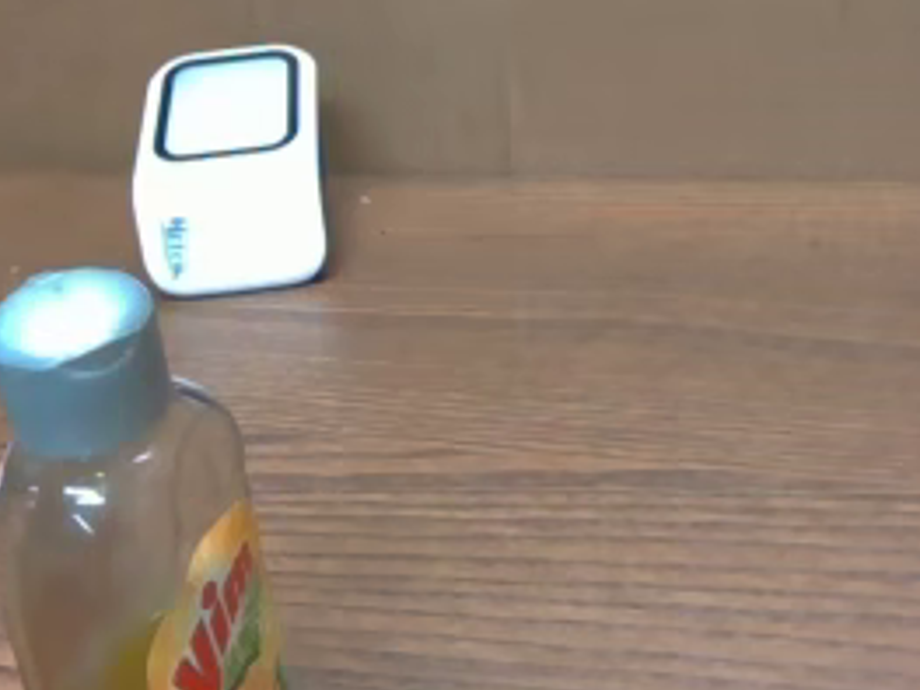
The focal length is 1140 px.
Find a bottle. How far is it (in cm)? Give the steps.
Pixel: (124, 534)
Edges: (5, 609), (260, 547)
Size in pixels = sqrt((260 - 5)^2 + (609 - 547)^2) = 262 px
Real size: about 5.0 cm
Depth = focal length * real size / size in pixels = 1140 * 5.0 / 262 = 21.8 cm
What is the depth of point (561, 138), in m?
0.64
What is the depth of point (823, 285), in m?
0.51
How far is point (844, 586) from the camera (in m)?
0.34
